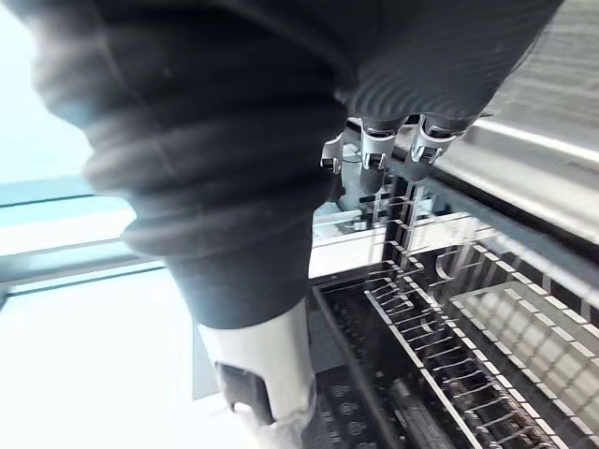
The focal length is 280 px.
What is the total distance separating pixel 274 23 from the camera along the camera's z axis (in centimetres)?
4.6

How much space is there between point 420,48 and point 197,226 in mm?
66

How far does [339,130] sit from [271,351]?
0.054 metres

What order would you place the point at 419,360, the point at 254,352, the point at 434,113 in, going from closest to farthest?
the point at 254,352 → the point at 434,113 → the point at 419,360

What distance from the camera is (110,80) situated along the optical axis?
4.4 centimetres

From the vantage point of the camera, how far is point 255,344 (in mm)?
64

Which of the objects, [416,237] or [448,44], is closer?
[448,44]

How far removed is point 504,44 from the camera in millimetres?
68

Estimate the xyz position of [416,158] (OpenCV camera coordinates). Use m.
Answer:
(0.072, -0.045, 0.164)

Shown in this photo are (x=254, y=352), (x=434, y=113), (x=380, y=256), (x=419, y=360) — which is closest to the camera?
(x=254, y=352)

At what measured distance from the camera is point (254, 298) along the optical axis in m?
0.061

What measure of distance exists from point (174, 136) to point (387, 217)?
1.893ft

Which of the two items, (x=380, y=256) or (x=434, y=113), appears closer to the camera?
(x=434, y=113)

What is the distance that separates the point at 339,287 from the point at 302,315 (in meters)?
0.526

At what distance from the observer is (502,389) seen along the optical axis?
1.272ft

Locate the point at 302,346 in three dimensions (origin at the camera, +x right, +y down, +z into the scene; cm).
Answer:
(0.3, 2.9, 7.3)

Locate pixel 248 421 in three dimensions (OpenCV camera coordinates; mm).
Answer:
(-11, 47, 72)

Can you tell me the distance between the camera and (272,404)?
6.9cm

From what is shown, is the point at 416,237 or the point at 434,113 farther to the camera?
the point at 416,237

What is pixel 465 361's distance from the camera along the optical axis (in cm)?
43.0

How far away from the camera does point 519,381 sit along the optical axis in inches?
15.27

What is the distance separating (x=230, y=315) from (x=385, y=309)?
0.519 m

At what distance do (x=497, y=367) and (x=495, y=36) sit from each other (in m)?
0.489
